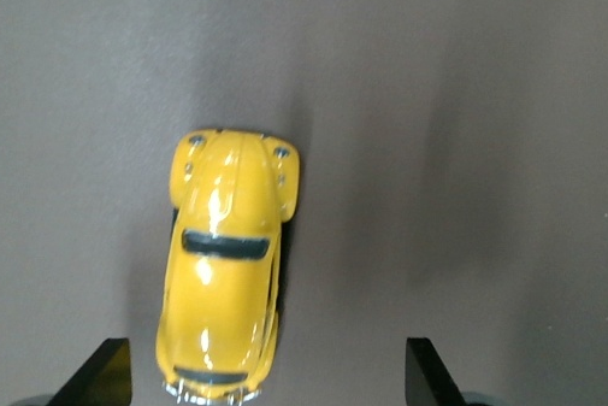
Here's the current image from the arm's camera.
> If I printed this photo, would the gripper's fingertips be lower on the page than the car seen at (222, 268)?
Yes.
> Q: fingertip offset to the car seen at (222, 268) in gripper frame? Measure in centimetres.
Left 1.6 cm / up 2.8 cm / forward 0.1 cm.
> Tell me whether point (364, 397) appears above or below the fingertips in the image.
Below.
